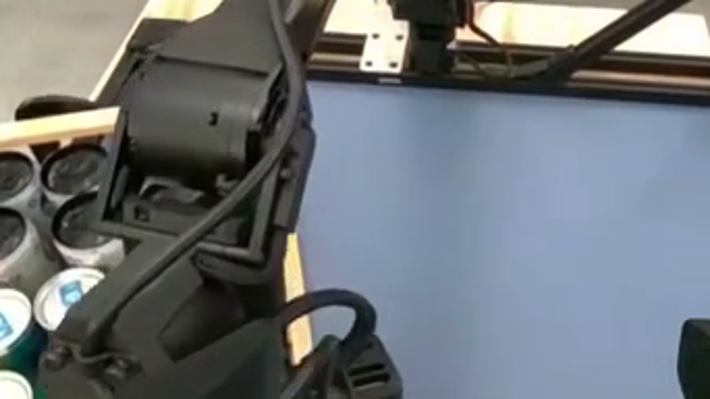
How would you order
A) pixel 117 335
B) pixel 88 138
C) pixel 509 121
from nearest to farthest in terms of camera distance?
pixel 117 335
pixel 88 138
pixel 509 121

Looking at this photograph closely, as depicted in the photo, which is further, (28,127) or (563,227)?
(563,227)

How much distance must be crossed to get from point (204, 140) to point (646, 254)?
0.508m

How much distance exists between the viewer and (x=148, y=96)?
28.4 centimetres

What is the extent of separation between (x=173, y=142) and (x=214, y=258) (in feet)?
0.164

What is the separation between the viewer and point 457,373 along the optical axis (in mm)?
574

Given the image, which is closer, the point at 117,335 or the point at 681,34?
the point at 117,335

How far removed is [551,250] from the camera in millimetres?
653

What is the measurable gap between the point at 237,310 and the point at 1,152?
1.193 ft

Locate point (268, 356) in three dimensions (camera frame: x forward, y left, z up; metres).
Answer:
(0.098, 0.012, -0.023)

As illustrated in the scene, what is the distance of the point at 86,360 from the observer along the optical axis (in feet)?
0.834

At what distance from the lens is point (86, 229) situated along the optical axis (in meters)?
0.501

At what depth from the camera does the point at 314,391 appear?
32.0cm

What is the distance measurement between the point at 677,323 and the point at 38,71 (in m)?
2.271

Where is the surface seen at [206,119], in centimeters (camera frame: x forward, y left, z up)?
(27.8, 5.9, 3.2)

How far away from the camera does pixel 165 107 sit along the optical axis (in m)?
0.282

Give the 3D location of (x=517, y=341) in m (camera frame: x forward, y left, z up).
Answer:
(0.589, -0.147, -0.128)

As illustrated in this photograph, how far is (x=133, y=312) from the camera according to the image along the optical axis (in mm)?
264

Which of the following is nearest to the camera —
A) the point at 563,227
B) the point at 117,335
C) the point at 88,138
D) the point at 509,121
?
the point at 117,335

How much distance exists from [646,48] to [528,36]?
6.06 inches

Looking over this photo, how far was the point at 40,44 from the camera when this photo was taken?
2446mm

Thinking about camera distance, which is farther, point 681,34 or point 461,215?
point 681,34

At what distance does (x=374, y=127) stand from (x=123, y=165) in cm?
51.7
